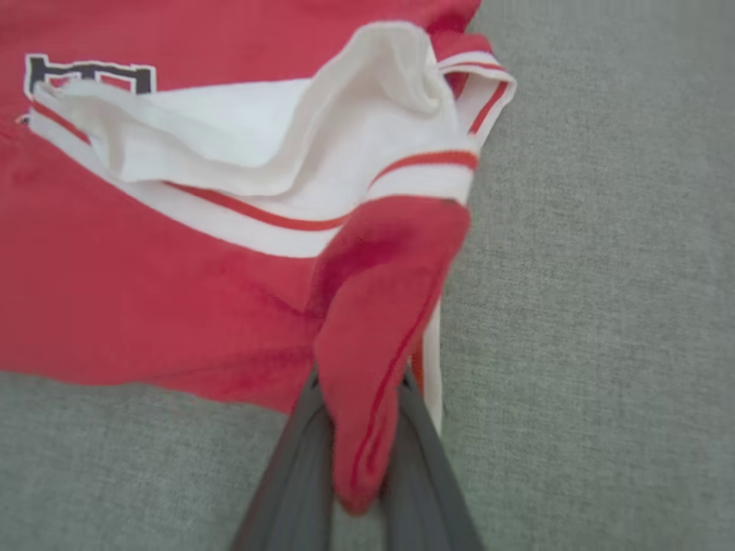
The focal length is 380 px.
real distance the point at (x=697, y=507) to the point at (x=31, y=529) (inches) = 7.6
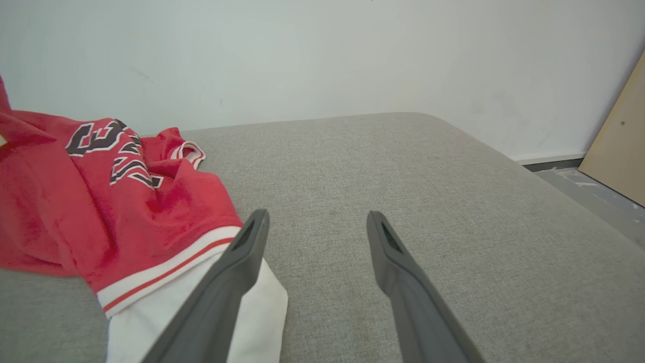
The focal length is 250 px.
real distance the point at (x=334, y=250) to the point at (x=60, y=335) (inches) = 7.6
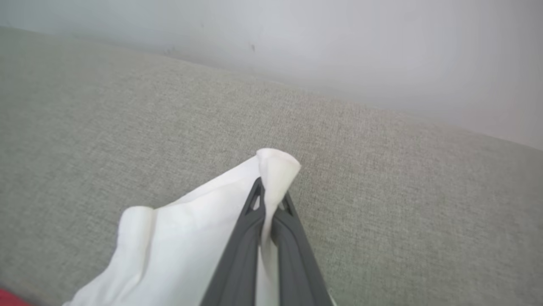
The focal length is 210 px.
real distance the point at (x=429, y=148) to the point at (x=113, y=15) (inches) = 22.5
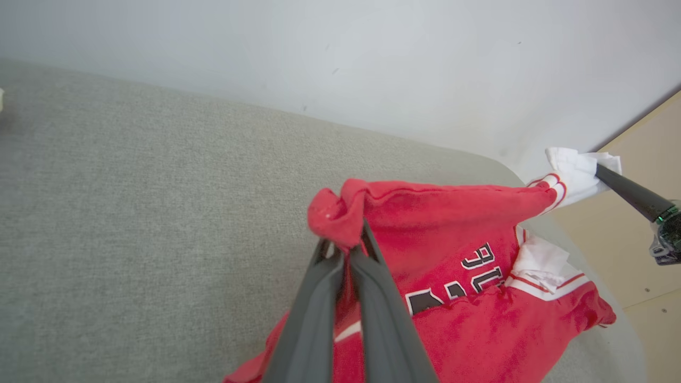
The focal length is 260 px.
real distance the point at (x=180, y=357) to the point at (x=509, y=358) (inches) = 9.4
